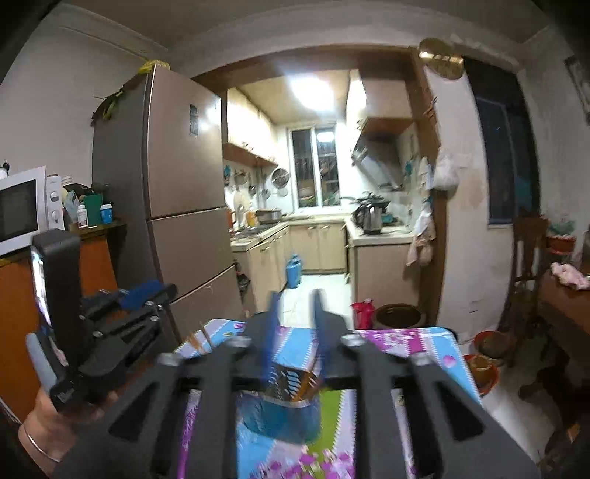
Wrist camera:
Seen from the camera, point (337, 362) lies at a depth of 0.07 metres.
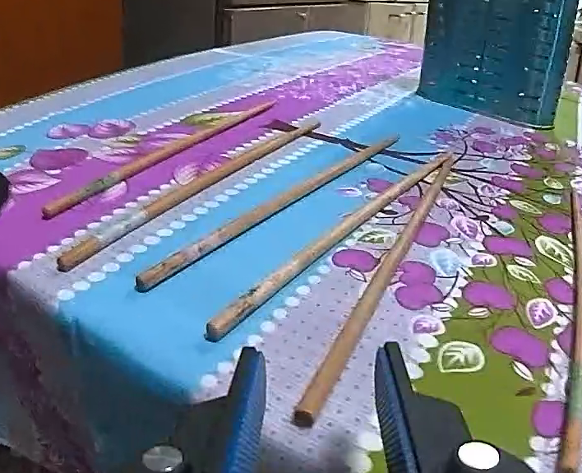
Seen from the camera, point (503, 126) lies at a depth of 0.43 metres.
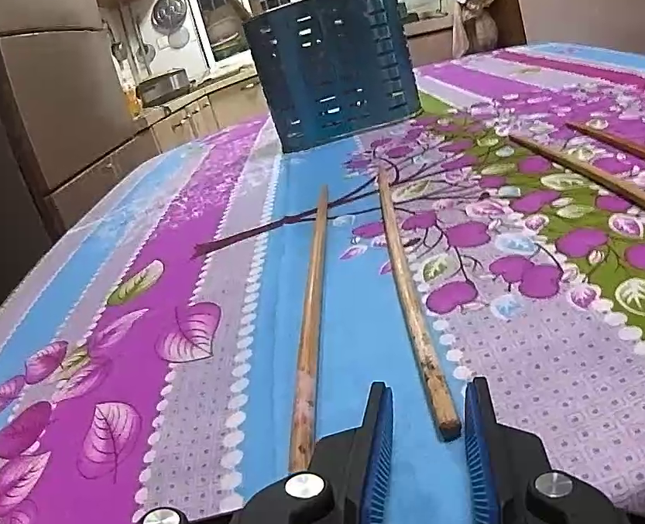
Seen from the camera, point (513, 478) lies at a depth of 0.08 metres.
